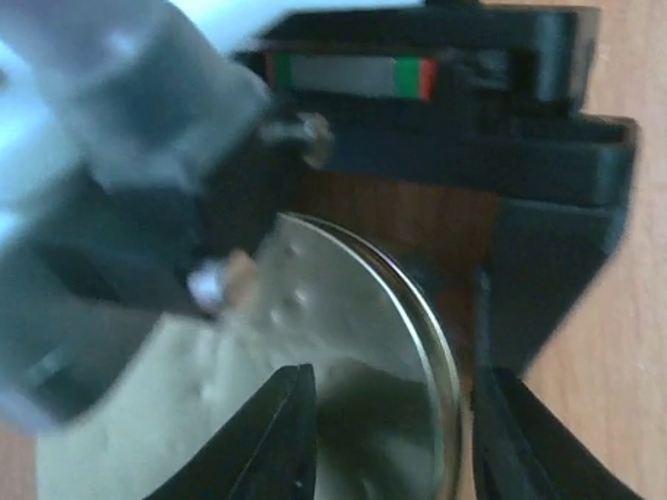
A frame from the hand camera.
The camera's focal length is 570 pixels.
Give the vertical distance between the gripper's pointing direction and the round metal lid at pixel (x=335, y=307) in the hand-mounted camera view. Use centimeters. 1.2 cm up
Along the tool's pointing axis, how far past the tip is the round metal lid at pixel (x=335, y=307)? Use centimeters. roughly 1.1 cm
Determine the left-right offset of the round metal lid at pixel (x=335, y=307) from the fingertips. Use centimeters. 1.1 cm to the left
